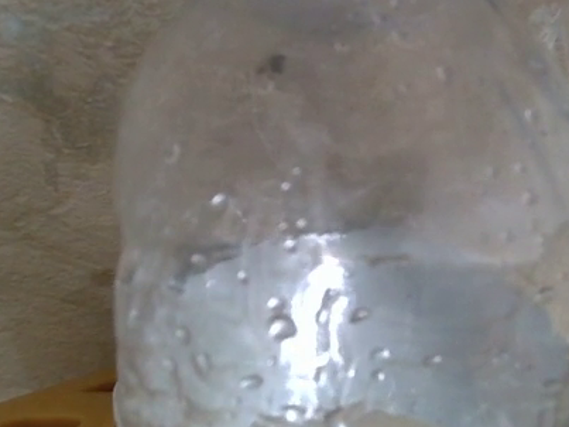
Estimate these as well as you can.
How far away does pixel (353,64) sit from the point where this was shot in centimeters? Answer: 6.5 centimetres
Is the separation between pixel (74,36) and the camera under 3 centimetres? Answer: No
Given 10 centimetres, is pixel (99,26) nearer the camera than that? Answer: Yes
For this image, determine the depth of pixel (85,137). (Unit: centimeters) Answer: 7.9 centimetres
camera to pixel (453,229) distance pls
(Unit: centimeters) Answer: 6.0 centimetres
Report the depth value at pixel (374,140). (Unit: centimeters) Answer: 6.2 centimetres
